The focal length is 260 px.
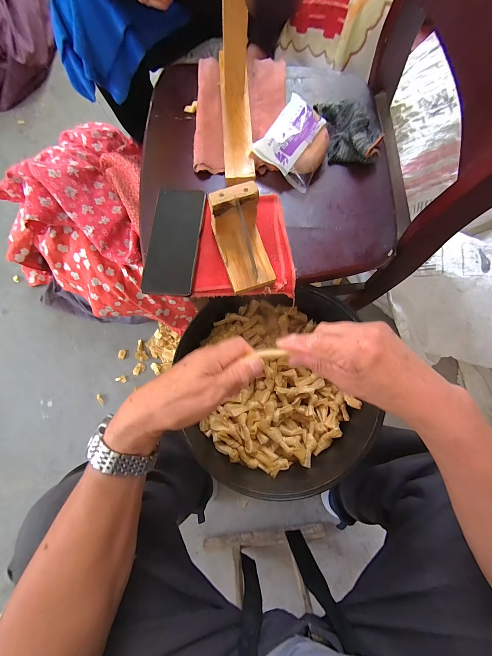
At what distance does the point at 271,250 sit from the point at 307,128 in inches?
7.42

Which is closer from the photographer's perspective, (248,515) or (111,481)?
(111,481)

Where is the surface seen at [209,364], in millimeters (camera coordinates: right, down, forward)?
(-35, 35, 247)

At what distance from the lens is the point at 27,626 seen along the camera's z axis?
0.185m

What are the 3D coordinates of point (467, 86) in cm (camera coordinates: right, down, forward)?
(25.5, -27.7, 29.3)

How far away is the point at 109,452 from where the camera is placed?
8.46 inches

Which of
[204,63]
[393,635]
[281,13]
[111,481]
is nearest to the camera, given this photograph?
[111,481]

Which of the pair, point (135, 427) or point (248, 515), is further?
point (248, 515)

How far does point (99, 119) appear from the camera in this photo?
102.4 cm

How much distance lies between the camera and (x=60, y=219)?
56.8cm

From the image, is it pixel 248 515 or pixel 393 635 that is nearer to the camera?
pixel 393 635

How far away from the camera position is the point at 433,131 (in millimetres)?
502

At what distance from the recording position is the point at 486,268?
0.484 meters

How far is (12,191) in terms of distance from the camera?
0.590 m

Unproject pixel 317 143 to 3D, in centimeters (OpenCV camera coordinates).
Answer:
(10.7, -27.6, 38.2)

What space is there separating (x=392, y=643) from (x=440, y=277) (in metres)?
0.550

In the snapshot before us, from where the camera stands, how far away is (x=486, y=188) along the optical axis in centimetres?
26.0

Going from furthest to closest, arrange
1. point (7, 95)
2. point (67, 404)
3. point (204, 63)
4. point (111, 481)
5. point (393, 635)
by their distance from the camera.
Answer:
point (7, 95)
point (67, 404)
point (204, 63)
point (393, 635)
point (111, 481)

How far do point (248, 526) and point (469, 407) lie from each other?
26.48 inches

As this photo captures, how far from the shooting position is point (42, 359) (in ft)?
2.576

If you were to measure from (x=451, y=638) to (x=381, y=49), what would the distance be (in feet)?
2.570

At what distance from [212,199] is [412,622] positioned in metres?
0.540

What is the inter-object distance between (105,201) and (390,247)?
2.009 feet
